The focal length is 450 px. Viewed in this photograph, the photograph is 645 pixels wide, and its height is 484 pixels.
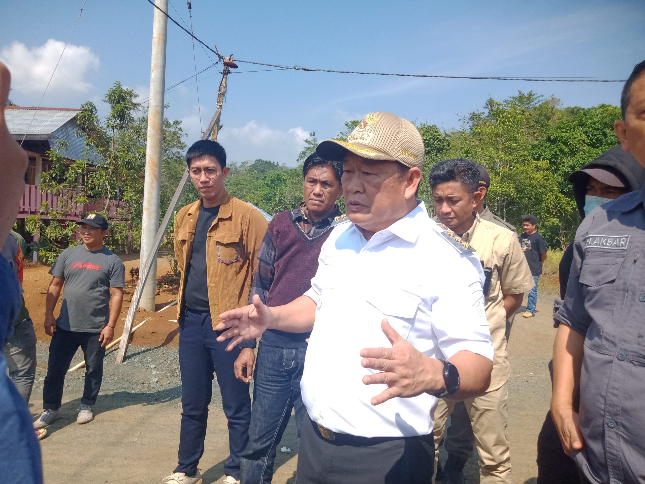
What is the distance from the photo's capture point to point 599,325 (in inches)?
57.8

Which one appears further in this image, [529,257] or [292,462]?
[529,257]

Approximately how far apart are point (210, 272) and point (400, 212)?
1793 mm

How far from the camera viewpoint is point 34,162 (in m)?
17.0

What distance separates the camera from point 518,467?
3602 mm

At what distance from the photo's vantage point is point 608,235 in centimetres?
154

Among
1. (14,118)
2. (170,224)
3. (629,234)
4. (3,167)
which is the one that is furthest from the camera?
(14,118)

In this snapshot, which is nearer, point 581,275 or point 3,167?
point 3,167

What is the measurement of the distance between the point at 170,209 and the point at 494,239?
4.94 metres

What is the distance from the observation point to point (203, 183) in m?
3.27

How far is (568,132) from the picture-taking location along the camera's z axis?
74.7 ft

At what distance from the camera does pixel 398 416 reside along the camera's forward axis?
158 cm

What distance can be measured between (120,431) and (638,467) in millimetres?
4106

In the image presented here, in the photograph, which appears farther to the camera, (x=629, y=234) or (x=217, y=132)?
(x=217, y=132)

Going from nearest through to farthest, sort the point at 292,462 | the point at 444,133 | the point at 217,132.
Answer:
the point at 292,462 < the point at 217,132 < the point at 444,133

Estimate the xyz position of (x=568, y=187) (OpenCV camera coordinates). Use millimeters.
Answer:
(11659, -2600, 21500)

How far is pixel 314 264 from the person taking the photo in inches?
116

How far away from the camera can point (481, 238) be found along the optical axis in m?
3.16

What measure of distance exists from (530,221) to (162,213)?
14.9 m

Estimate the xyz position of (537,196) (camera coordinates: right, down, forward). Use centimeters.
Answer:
(831, -177, 1755)

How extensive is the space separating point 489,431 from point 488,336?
5.49ft

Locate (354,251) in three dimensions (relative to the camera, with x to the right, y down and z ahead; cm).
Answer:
(13, 4, 192)

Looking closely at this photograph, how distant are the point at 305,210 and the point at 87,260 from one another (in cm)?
269
